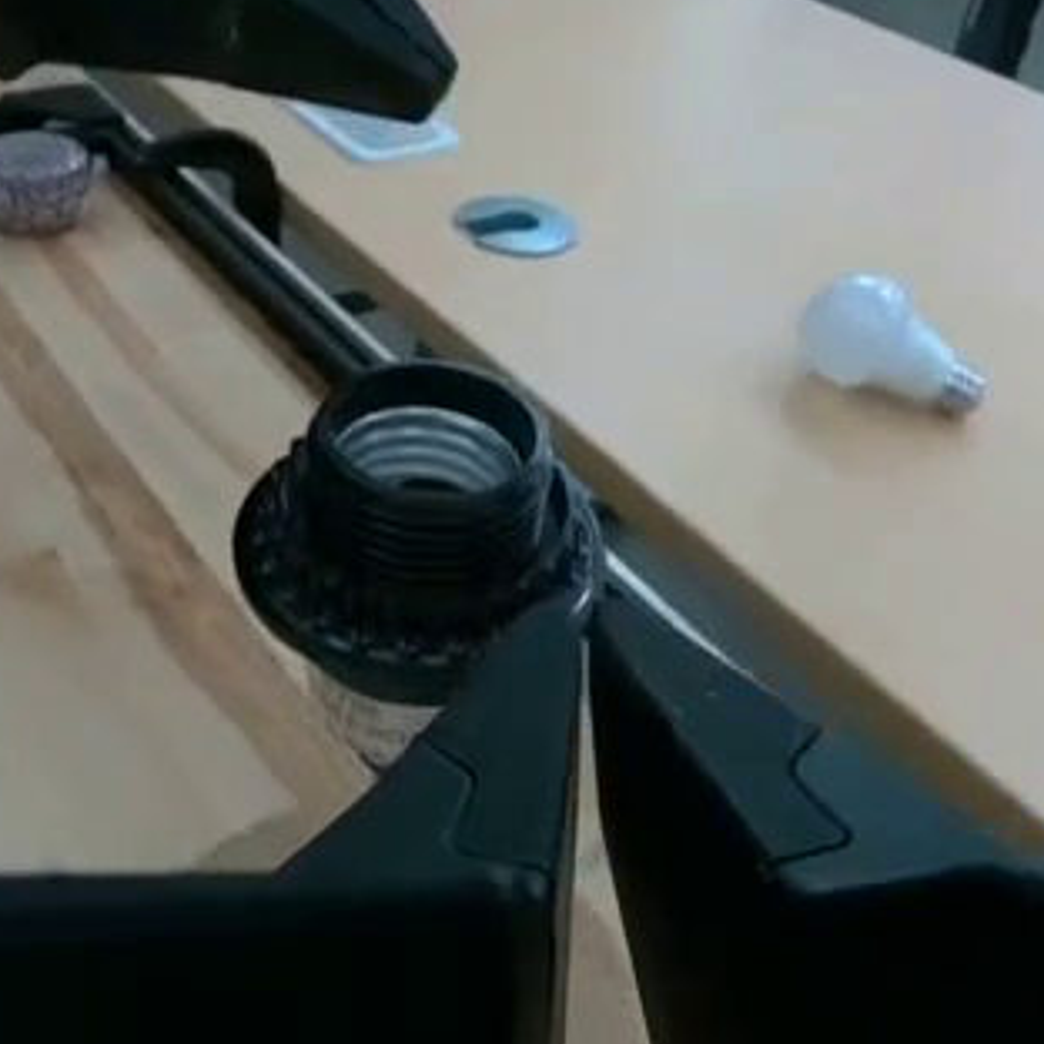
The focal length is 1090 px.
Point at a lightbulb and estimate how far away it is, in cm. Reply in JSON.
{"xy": [881, 342], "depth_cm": 54.9}
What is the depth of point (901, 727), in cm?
40.4
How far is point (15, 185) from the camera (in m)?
0.585
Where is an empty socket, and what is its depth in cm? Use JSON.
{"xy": [416, 510], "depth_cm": 14.3}
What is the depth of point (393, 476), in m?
0.156
